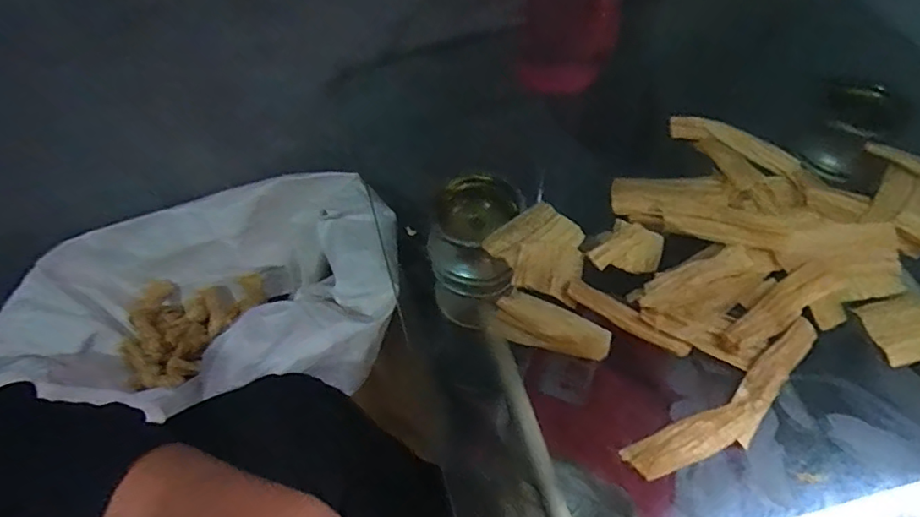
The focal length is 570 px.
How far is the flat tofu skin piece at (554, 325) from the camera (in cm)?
35.7
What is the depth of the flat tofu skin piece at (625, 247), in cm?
38.6
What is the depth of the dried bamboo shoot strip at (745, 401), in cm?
32.2
